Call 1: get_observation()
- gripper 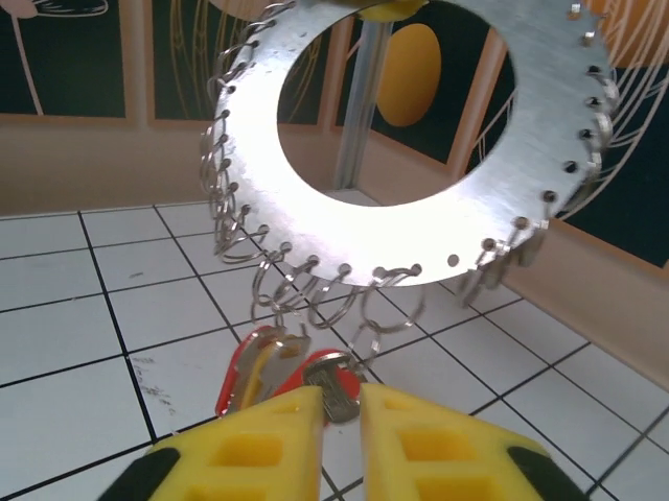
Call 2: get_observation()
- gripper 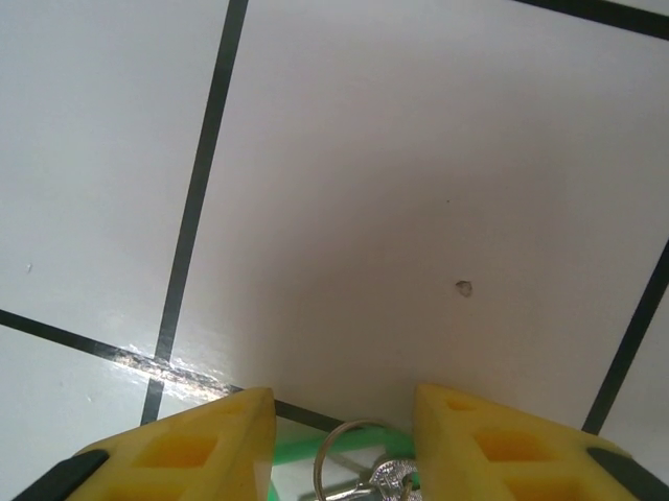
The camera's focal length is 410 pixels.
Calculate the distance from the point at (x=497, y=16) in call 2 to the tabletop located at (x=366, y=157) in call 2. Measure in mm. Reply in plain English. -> That's roughly 37 millimeters.
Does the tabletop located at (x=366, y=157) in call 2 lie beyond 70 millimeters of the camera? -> yes
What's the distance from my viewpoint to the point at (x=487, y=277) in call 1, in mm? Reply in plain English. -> Looks like 127 millimeters.
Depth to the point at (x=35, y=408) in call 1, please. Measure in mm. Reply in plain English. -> 312 millimeters or so.
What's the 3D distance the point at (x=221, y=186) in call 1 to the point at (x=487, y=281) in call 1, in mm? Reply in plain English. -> I get 100 millimeters.
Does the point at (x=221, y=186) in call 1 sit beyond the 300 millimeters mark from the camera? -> no
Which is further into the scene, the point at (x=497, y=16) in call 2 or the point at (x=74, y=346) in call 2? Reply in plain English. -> The point at (x=74, y=346) in call 2 lies farther out.
